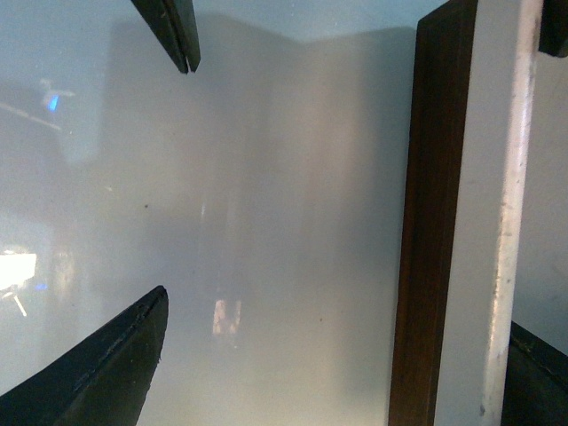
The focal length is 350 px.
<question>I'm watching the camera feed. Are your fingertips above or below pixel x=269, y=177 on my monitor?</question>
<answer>below</answer>
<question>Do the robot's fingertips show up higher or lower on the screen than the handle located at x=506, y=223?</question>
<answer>lower</answer>
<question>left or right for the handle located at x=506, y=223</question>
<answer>right</answer>
